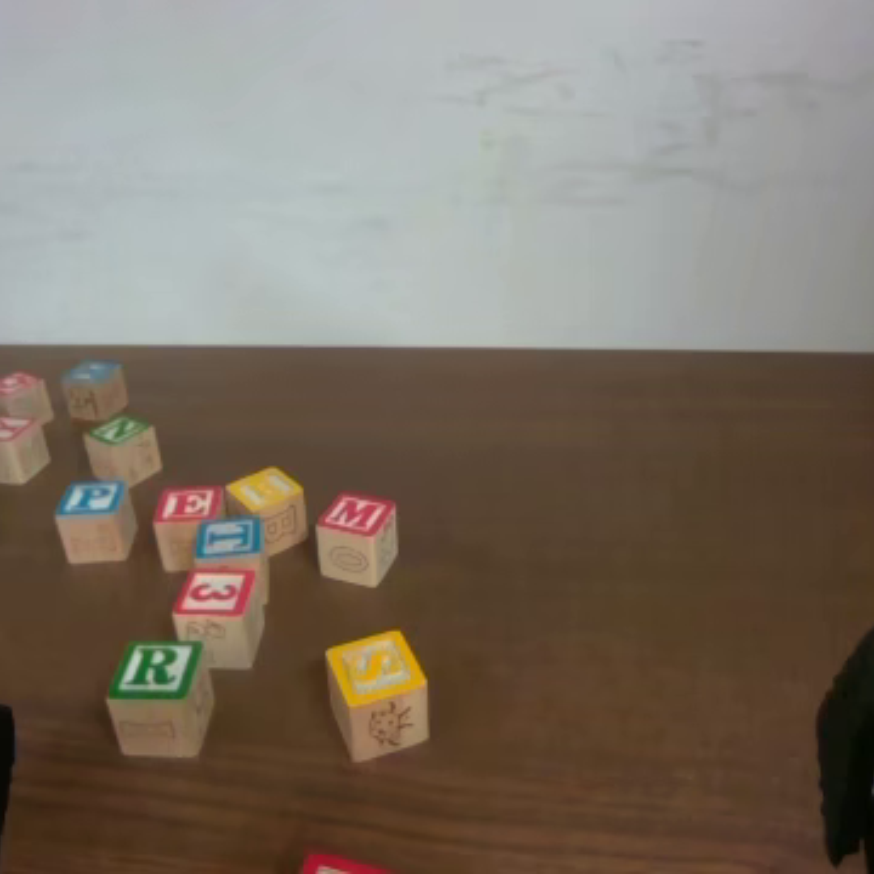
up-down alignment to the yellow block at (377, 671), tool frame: 5.1 inches down.
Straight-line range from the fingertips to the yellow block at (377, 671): 8.0 inches.
